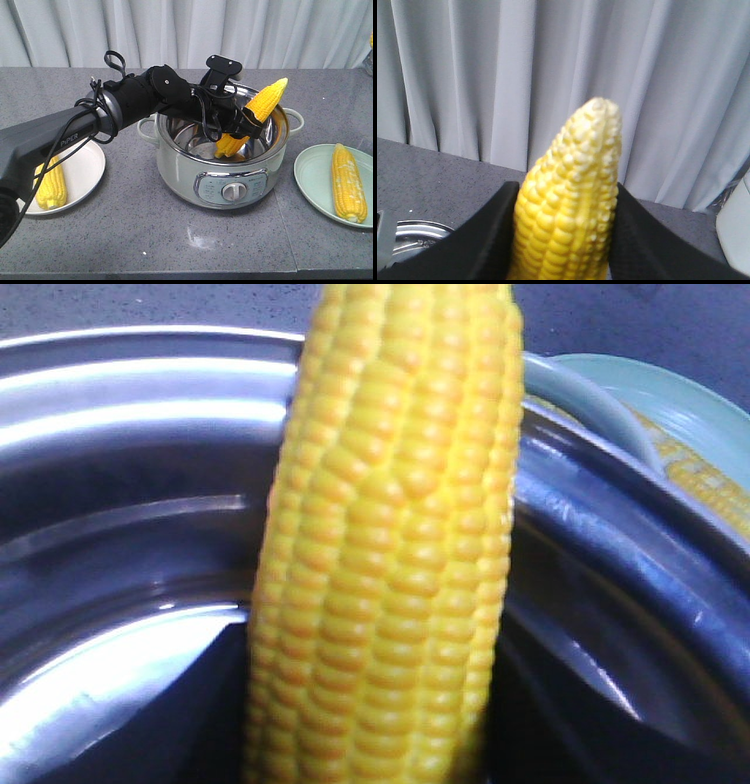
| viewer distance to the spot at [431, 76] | 709 millimeters |
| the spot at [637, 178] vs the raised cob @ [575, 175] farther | The spot at [637, 178] |
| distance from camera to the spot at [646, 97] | 644 millimeters |
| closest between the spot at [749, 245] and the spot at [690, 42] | The spot at [749, 245] |
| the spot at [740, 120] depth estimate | 630 millimeters |
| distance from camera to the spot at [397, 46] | 680 millimeters |
